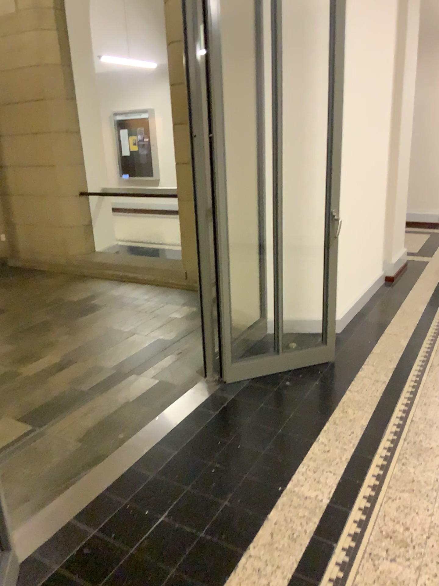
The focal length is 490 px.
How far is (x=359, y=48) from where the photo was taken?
3.96 m

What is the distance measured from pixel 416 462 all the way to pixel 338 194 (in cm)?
161

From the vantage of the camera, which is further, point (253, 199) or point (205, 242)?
point (253, 199)

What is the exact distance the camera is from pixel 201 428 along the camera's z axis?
2732 mm

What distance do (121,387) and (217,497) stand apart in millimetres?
1260

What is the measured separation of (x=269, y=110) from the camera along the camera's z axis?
10.9ft

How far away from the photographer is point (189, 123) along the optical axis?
2.79 m

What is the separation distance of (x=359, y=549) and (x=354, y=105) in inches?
131

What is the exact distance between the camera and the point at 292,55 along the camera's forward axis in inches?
132

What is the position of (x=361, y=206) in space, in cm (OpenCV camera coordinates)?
(126, -71, 427)

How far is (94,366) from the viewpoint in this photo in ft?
11.7

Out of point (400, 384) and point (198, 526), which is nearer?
point (198, 526)

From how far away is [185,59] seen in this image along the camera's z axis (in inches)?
106

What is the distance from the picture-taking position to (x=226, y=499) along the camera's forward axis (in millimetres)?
2186

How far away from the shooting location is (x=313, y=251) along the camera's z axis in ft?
12.4

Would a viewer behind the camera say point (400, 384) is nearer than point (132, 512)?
No

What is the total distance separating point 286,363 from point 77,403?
138cm

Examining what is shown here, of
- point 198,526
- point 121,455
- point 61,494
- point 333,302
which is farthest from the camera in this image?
point 333,302

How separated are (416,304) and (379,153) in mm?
1419

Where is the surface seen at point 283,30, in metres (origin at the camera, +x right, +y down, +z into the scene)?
(0.44, -1.75, 3.32)

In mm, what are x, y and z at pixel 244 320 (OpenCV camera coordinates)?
(208, 269, 3855)

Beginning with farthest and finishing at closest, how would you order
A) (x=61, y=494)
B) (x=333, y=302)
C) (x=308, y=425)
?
(x=333, y=302) > (x=308, y=425) > (x=61, y=494)

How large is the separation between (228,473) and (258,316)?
5.57ft
